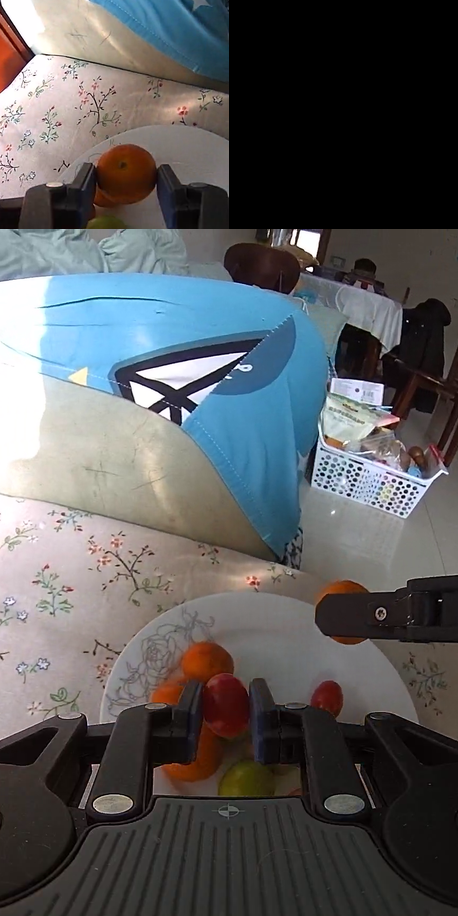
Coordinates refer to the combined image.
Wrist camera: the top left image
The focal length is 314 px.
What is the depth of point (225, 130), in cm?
26.0
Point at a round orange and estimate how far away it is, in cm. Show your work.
Pixel: (125, 172)
Edge pixels: (125, 204), (125, 144)
Apparent size = 204 − 144 = 60 px
Physical size ≈ 2.9 cm
Depth = focal length × physical size / apparent size = 314 × 2.9 / 60 = 15.2 cm
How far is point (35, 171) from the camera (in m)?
0.327
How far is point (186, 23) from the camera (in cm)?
25.6
